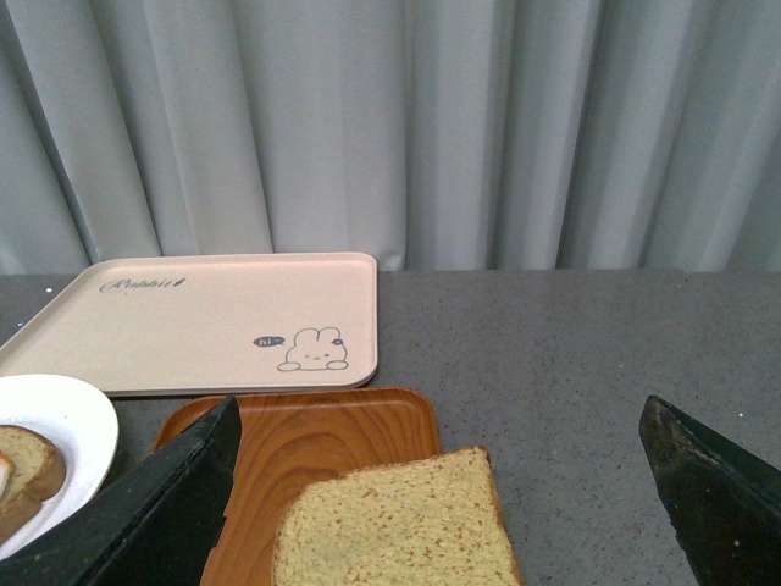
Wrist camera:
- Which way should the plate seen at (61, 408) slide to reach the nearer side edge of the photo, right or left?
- left
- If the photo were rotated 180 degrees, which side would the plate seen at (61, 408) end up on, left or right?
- right
